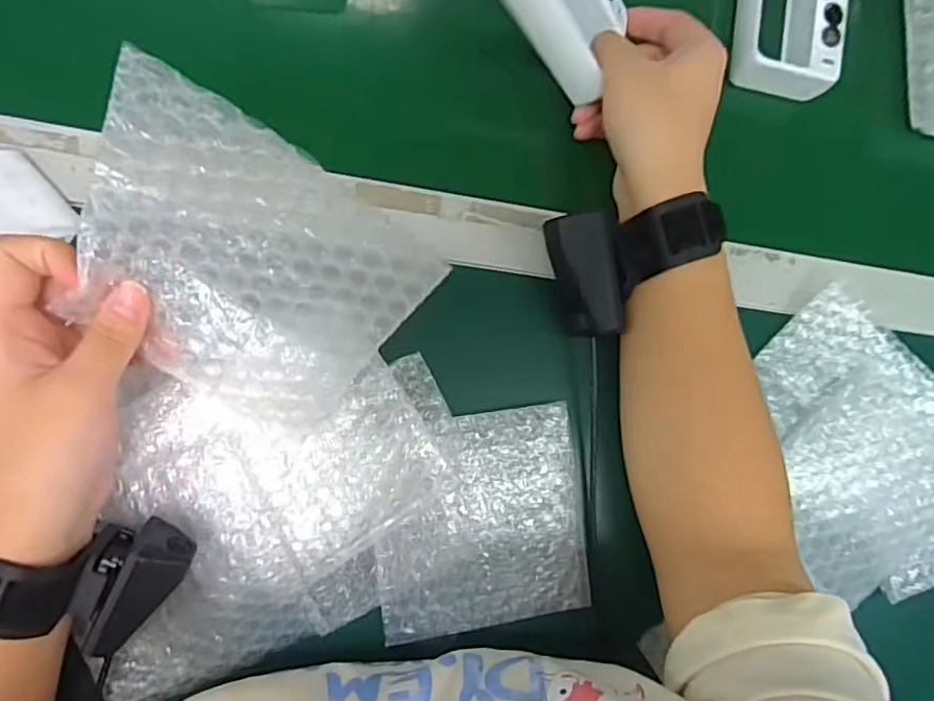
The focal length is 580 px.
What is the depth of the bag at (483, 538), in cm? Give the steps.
Opposite edges: (483, 413), (483, 629)
True span: about 12.8 cm
Apparent span = 629 - 413 = 216 px
Depth = focal length * true span / apparent span = 580 * 12.8 / 216 = 34.4 cm
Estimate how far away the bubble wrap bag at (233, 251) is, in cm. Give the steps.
Opposite edges: (114, 76), (447, 277)
True span: about 15.9 cm
Apparent span = sqrt((447 - 114)^2 + (277 - 76)^2) = 389 px
Depth = focal length * true span / apparent span = 580 * 15.9 / 389 = 23.7 cm
